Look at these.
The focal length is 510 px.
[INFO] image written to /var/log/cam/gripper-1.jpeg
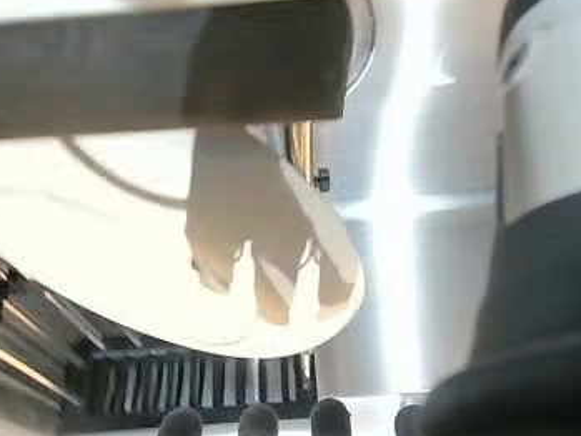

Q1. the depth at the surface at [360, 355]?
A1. About 15.8 in from the camera.

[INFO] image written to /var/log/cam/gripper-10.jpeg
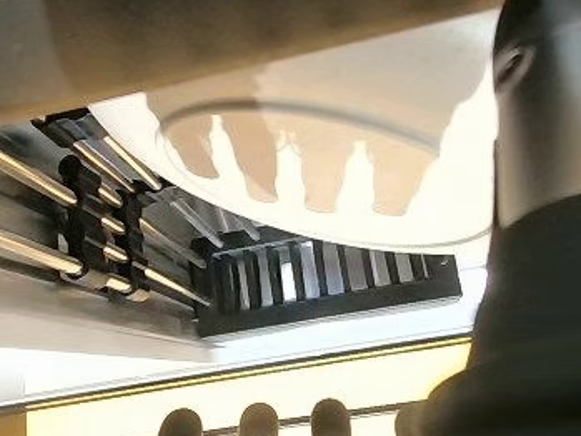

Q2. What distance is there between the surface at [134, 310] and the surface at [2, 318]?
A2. It's about 4.5 in.

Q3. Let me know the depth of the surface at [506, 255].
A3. Roughly 2.5 in.

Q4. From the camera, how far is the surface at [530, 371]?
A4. Somewhere near 2.0 in.

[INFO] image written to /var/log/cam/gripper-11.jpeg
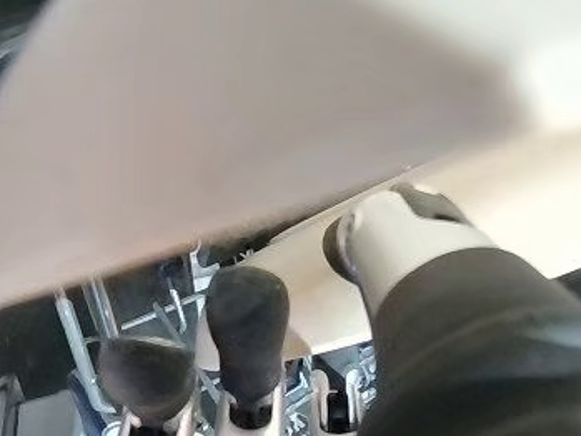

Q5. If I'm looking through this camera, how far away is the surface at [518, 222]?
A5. Approximately 5.3 in.

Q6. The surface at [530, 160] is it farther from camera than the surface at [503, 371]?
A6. yep

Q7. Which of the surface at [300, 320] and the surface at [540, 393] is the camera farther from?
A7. I'd go with the surface at [300, 320].

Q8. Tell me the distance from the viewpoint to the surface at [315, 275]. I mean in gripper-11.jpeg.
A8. It's roughly 5.1 in from the lens.

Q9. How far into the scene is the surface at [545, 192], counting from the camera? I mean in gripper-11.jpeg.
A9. The camera is 5.4 in from the surface at [545, 192].

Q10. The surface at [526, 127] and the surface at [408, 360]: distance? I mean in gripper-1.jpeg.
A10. roughly 13.9 in

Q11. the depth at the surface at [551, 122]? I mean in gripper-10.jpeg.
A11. Approximately 2.6 in.

